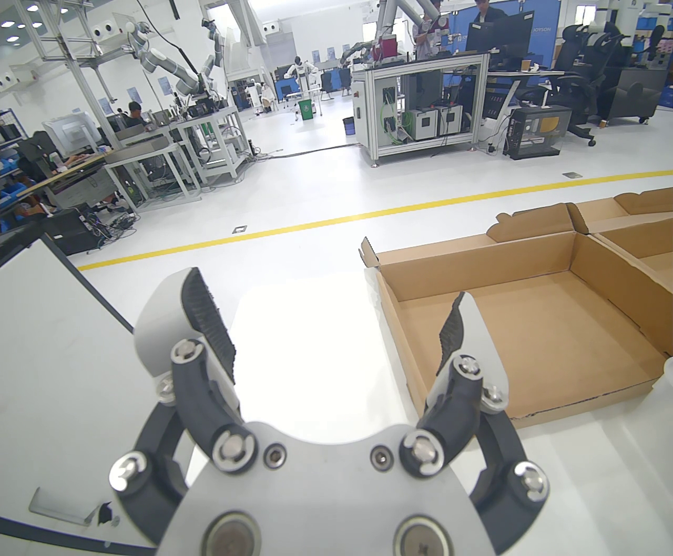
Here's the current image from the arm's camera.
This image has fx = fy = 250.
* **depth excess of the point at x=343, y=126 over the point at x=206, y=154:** 120 centimetres.
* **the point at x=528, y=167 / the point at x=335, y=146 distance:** 251 centimetres.
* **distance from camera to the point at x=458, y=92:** 283 centimetres.
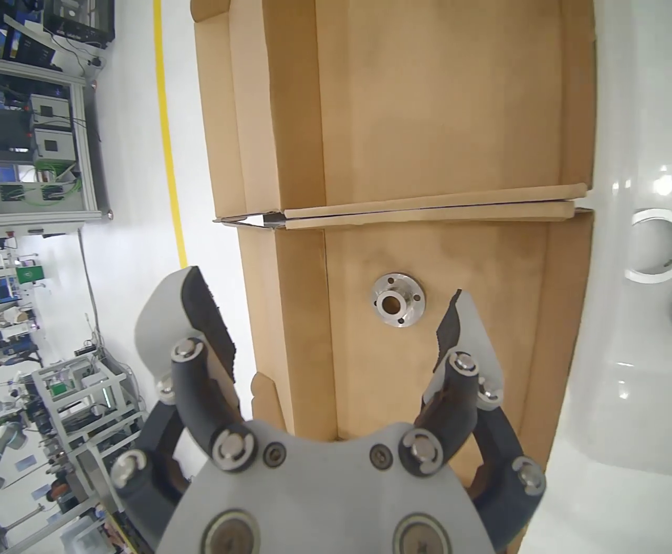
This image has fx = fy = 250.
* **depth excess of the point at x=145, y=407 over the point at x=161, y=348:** 280 centimetres.
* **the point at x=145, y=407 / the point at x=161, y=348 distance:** 382 centimetres.
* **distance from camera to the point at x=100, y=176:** 217 centimetres.
